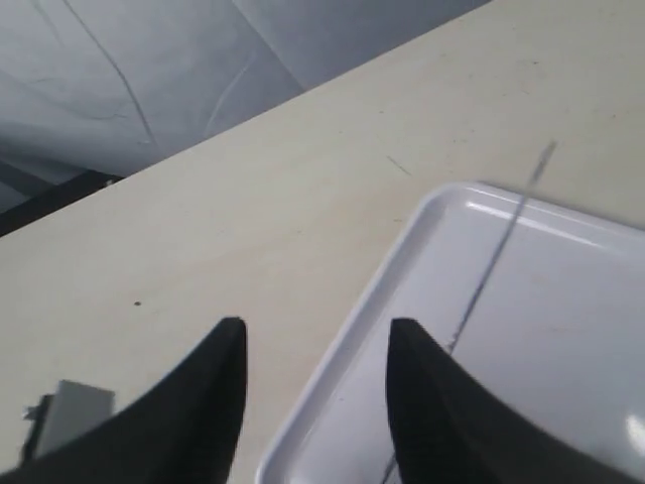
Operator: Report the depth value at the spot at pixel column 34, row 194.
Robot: Estimated at 113.8 centimetres.
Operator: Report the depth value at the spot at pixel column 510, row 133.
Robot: Estimated at 36.4 centimetres.
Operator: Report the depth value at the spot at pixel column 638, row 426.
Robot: Estimated at 24.4 centimetres.
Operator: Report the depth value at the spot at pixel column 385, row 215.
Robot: Estimated at 38.3 centimetres.
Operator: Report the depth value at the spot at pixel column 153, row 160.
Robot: Estimated at 79.1 centimetres.
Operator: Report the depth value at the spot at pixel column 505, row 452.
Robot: Estimated at 6.7 centimetres.
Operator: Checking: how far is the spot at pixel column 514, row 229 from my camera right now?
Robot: Its depth is about 32.3 centimetres.
